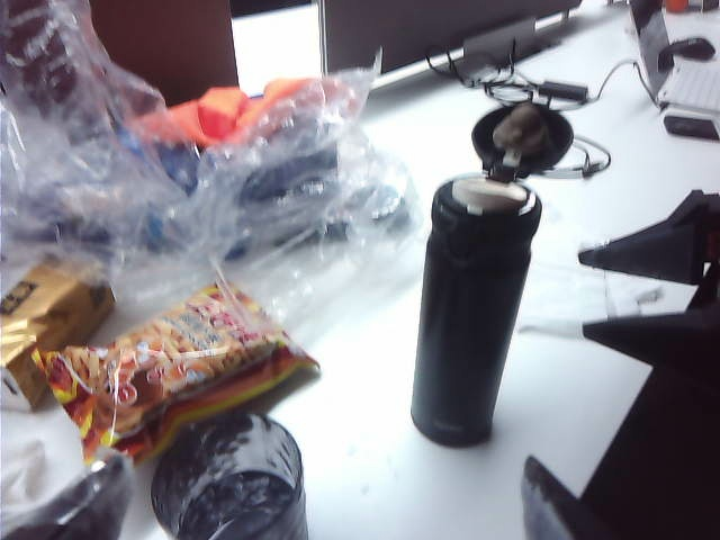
[request] How much space is there between your fingertips and the pale mouthpiece at <488, 194>? In cm, please. Answer in JSON.
[reply] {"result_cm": 22.0}
